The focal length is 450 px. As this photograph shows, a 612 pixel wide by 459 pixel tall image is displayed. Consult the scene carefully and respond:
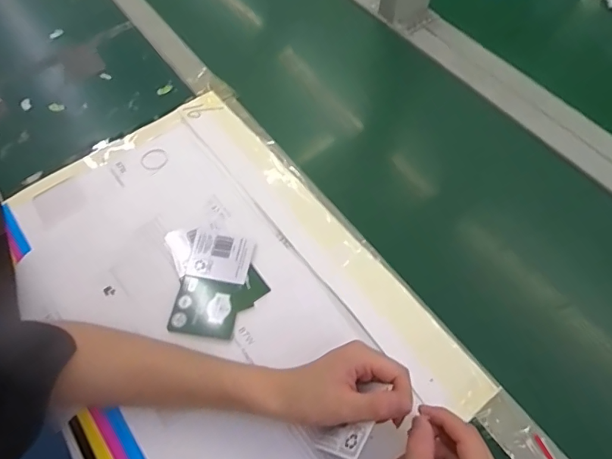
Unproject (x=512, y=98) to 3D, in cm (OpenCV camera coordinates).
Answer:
(31.3, -19.8, 67.6)

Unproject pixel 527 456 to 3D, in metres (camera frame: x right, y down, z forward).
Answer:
(0.206, 0.212, 0.416)

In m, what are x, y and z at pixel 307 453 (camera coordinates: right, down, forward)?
(0.001, 0.210, 0.419)

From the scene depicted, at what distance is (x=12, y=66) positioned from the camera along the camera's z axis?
704mm

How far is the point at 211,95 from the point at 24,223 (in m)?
0.30

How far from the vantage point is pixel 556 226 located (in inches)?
27.66

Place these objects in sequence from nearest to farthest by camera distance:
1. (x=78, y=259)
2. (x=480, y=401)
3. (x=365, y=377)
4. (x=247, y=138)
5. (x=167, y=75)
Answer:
(x=365, y=377), (x=480, y=401), (x=78, y=259), (x=247, y=138), (x=167, y=75)

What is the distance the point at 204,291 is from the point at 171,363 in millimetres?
100

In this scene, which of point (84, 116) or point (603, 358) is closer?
point (603, 358)

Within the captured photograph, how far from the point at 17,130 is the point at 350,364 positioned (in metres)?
0.58

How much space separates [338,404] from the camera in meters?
0.37

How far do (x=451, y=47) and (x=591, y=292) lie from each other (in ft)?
1.40

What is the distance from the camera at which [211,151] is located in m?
0.60

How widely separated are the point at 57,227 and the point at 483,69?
0.65 metres

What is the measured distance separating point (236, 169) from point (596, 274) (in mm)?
533

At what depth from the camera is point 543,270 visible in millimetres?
691

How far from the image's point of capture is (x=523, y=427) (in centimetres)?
42.9

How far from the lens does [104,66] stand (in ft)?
2.32

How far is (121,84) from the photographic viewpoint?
68.7cm

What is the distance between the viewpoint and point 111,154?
0.61m

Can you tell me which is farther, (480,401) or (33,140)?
(33,140)

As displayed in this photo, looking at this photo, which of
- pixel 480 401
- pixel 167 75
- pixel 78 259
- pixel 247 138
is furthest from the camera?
pixel 167 75
